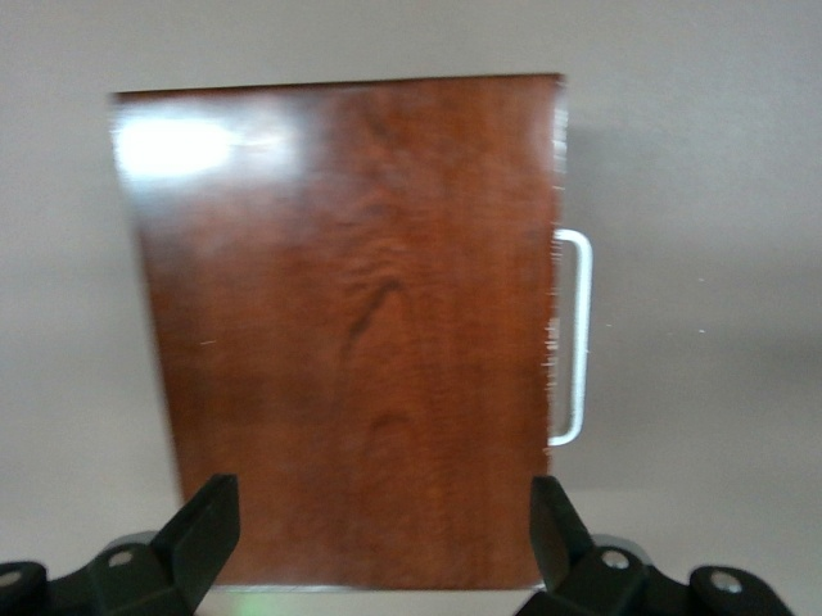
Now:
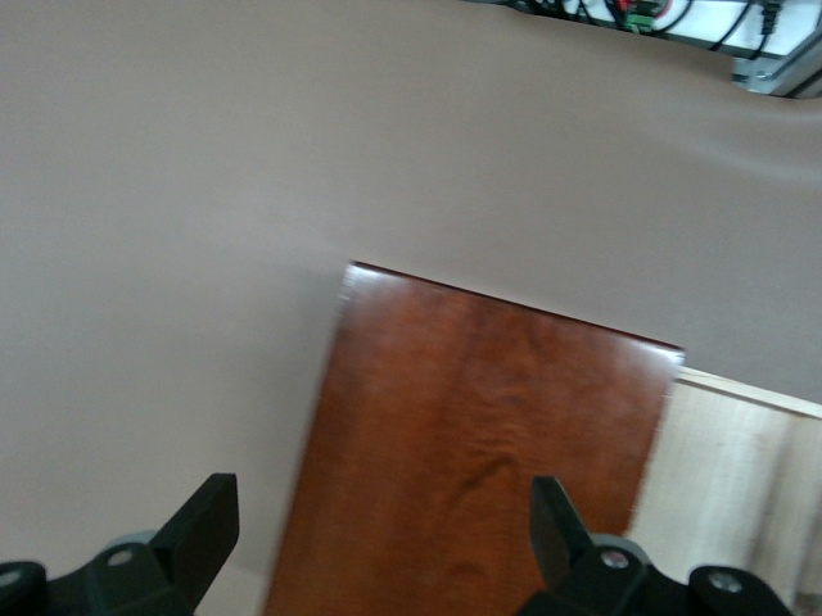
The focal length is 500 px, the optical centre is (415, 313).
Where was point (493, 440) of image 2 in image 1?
[368, 266]
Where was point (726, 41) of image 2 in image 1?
out of view
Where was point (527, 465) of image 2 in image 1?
[416, 282]
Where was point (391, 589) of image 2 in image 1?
[313, 468]
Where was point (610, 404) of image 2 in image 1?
[493, 176]
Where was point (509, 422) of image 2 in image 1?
[379, 239]
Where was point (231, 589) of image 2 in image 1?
hidden
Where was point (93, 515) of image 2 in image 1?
[26, 498]
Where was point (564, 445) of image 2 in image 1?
[452, 245]
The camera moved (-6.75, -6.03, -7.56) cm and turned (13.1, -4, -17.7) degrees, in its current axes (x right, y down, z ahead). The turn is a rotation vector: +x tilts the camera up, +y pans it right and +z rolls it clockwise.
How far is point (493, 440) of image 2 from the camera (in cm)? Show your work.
Same point in image 1: (368, 266)
Lens distortion: small
Without the rotation = (368, 266) rotated by (-13.1, 4, 17.7) degrees = (401, 372)
Parallax in x = 401 - 493 = -92 px
Pixels from centre = 401 - 415 = -14 px
Depth = (focal length × move right - pixels from centre × move ahead) / parallax = (500 × (-6.75) - (-14) × (-7.56)) / (-92) = (-3375 - 105.84) / (-92) = -3480.84 / (-92) = 37.8 cm
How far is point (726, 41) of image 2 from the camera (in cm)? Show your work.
Same point in image 1: out of view, so can't triangulate
Depth by eye ≈ 55.4 cm
